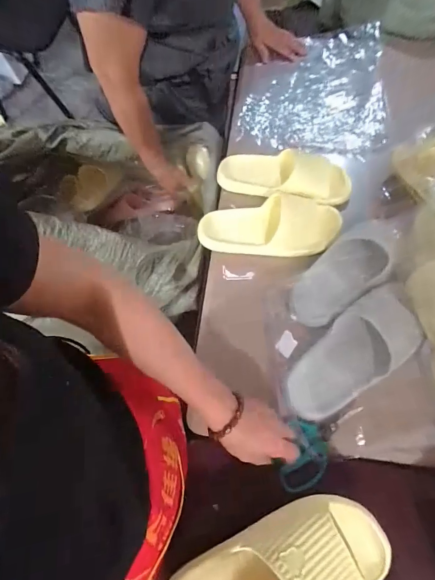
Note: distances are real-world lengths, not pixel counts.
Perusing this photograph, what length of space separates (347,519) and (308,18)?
5.146 feet

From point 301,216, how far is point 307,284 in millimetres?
125

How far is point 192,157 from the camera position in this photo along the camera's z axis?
0.797 metres

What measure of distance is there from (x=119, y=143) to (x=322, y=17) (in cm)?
68.0

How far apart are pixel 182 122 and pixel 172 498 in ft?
2.412

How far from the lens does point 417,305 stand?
47.2 centimetres

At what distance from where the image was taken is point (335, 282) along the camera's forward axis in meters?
0.518

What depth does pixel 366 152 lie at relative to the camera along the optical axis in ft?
2.181

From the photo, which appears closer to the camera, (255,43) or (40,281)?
(40,281)

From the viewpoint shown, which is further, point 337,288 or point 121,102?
point 121,102

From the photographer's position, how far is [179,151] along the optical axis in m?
0.793

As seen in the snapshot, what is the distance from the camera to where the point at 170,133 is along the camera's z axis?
770 mm

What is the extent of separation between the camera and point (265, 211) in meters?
0.576

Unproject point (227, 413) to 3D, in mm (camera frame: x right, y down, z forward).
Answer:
(12, 138, 373)

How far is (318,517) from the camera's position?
14.08 inches

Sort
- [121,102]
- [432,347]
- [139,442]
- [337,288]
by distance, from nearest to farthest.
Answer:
[139,442] → [432,347] → [337,288] → [121,102]

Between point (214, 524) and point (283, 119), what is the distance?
2.451 ft

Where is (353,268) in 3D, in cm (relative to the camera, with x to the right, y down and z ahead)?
(20.6, -3.3, 50.5)

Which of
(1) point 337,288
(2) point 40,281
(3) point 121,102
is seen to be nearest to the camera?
(2) point 40,281

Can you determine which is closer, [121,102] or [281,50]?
[121,102]

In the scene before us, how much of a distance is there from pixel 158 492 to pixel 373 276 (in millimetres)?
410

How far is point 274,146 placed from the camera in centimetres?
68.4

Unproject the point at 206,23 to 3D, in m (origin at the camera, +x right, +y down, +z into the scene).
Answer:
(-0.021, -0.517, 0.646)
